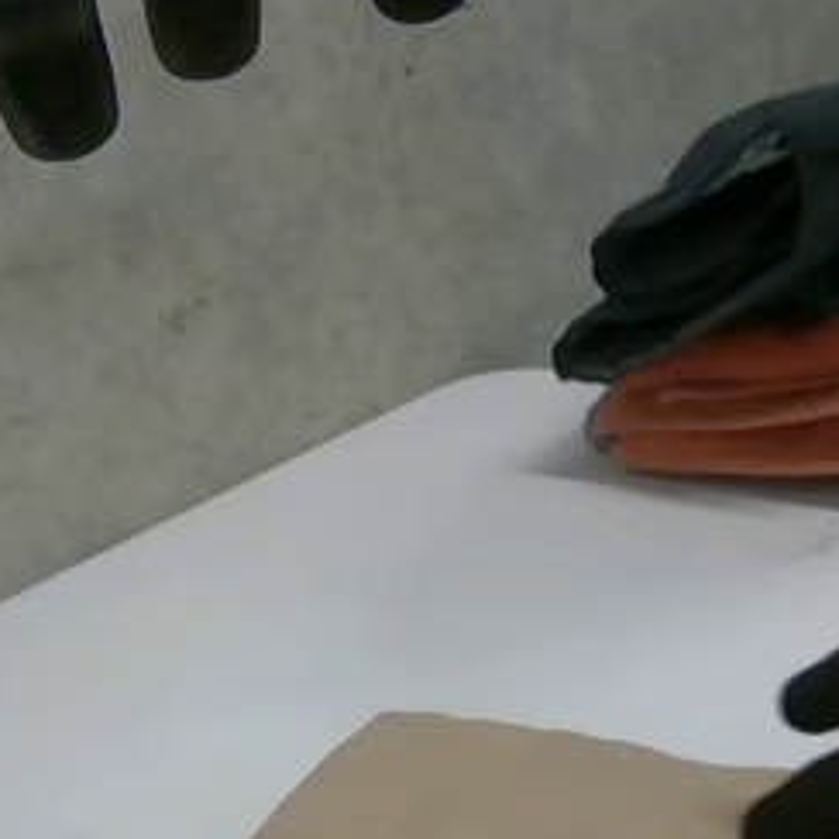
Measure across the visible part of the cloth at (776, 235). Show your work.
Actual size ≈ 8.5 cm
Edge pixels: (737, 115), (803, 317)
Apparent size = √((803 - 737)² + (317 - 115)²) = 213 px
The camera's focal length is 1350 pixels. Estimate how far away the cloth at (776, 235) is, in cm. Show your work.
Distance = focal length × actual size / apparent size = 1350 × 8.5 / 213 = 53.9 cm
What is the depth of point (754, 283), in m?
0.550
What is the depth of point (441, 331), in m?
0.945
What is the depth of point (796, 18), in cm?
125.8
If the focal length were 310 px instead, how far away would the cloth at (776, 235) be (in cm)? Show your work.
Distance = focal length × actual size / apparent size = 310 × 8.5 / 213 = 12.4 cm
